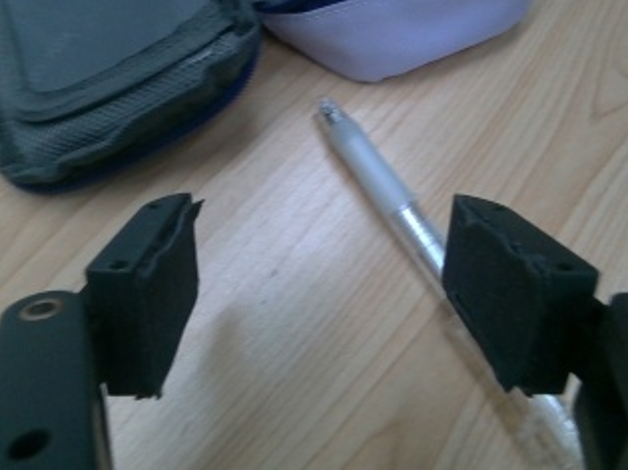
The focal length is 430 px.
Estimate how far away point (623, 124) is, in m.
0.17
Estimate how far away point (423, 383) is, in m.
0.12
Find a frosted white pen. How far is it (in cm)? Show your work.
Position in the image: (377, 180)
Edge pixels: (371, 198), (398, 177)
Apparent span = √((398 - 371)² + (198 - 177)²) = 34 px
True span ≈ 1.1 cm
Depth = focal length × true span / apparent span = 430 × 1.1 / 34 = 13.9 cm
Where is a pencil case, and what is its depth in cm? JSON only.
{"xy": [102, 72], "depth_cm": 14.3}
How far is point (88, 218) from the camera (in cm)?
14.4
